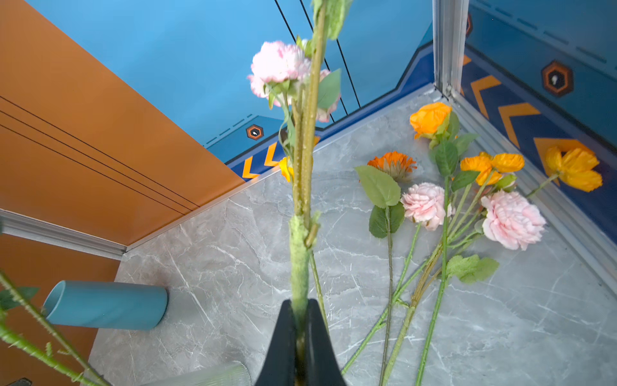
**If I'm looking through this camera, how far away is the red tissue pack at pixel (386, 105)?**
I can't see the red tissue pack here.

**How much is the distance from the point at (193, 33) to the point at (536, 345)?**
~0.651 meters

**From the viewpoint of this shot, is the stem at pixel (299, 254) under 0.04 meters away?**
no

